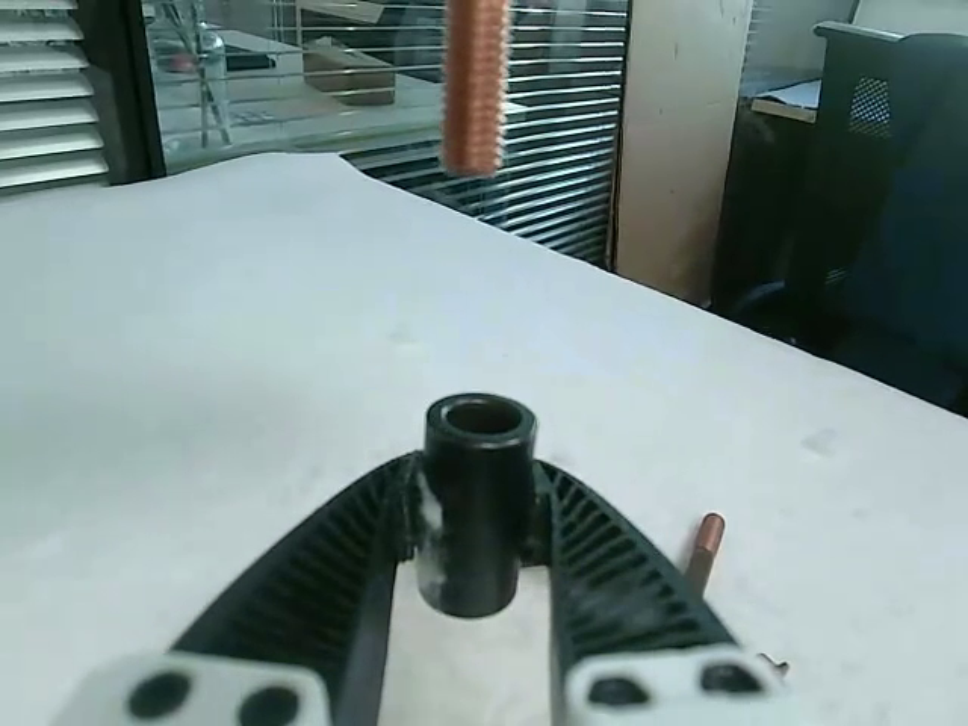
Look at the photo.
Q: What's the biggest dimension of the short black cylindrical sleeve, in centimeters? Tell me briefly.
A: 4.3 cm or so.
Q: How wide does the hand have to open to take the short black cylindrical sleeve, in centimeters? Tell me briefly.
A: I'd put it at 2.1 cm.
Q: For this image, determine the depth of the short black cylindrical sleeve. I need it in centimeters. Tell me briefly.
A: 11.9 cm or so.
